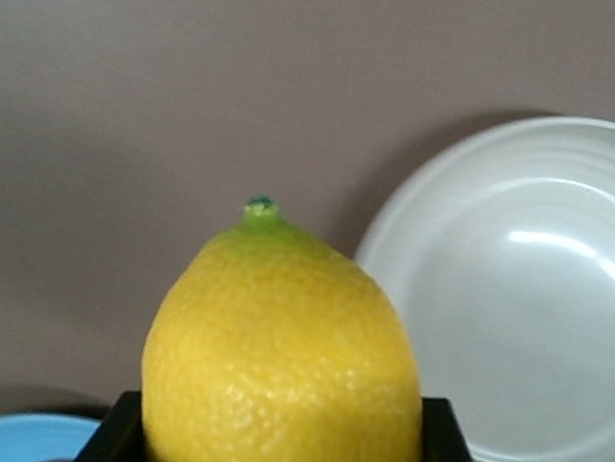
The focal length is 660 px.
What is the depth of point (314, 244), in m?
0.160
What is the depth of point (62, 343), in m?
0.309
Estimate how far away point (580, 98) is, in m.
0.315
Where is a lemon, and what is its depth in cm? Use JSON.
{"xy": [281, 399], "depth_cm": 13.0}
